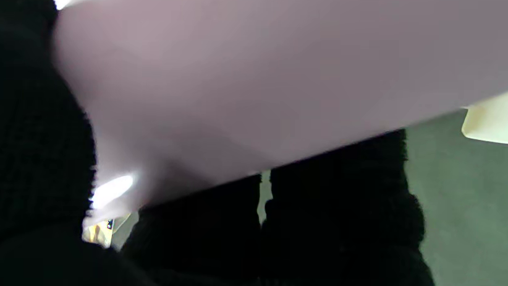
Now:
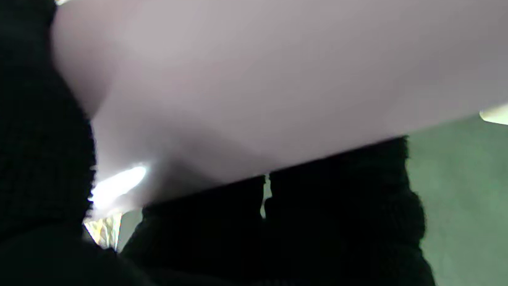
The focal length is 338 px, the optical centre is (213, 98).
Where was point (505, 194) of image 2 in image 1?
[489, 210]
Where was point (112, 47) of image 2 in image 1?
moved
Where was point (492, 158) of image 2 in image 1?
[476, 175]
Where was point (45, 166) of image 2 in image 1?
on the gripper
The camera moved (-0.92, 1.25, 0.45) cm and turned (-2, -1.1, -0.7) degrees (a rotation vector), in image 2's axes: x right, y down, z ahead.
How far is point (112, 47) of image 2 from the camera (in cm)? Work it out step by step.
Same point in image 1: it moved, so can't triangulate
Depth ~ 7.3 cm
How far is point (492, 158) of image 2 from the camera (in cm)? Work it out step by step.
Same point in image 1: (476, 175)
Lens distortion: small
Without the rotation = (476, 175) rotated by (2, 1.1, 0.7) degrees = (484, 167)
Parallax in y = 167 - 158 = 9 px, too small to triangulate
Depth ~ 46.6 cm
